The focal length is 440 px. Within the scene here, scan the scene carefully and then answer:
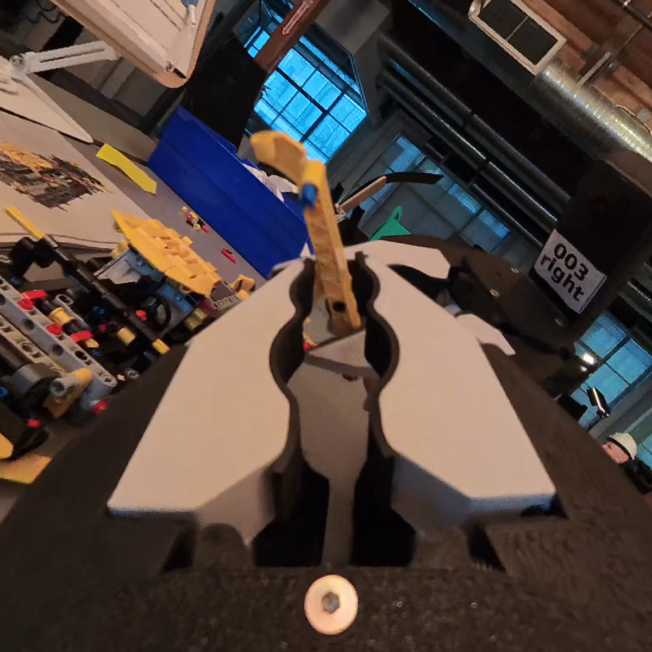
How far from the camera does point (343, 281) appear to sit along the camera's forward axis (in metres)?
0.157

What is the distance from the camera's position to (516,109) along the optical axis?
4.580 m

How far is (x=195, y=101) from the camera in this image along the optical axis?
1350 millimetres

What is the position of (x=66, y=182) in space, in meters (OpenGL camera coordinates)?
(-0.232, 0.133, -0.394)

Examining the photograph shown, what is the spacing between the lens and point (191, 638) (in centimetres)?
5.0

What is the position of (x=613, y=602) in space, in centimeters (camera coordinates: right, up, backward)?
(3.5, -3.3, -5.5)

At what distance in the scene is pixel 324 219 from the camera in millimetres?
145

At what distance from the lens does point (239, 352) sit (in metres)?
0.093

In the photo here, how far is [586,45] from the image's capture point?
3.573m

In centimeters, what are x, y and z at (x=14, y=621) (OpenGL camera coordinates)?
(-3.6, -3.4, -5.5)

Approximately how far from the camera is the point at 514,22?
3.074m

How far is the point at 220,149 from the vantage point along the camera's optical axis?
625 millimetres
